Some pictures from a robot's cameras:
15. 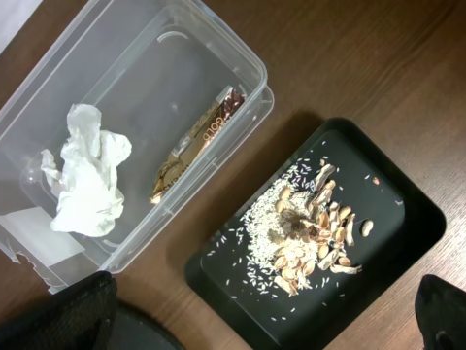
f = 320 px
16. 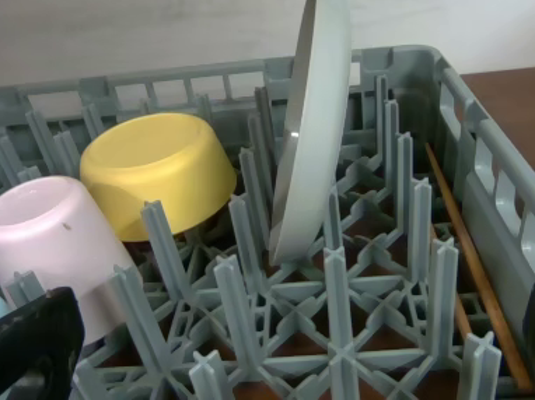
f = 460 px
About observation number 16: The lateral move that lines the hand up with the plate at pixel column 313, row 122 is 0.3 cm to the right.
